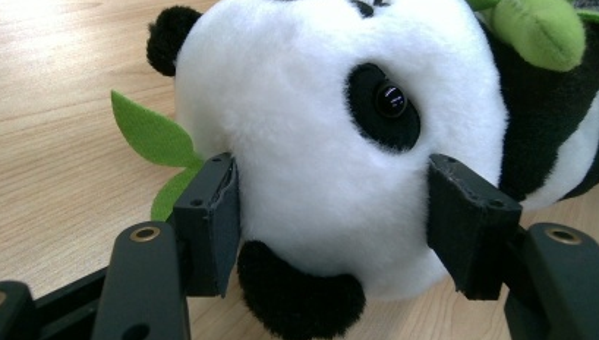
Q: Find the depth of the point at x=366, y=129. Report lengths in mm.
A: 100 mm.
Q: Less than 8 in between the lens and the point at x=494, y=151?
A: Yes.
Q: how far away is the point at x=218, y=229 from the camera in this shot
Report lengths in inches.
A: 2.9 in.
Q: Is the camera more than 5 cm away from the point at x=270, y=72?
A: Yes.
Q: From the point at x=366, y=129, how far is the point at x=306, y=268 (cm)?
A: 4.9 cm.
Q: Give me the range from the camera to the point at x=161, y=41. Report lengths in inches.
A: 4.9 in.
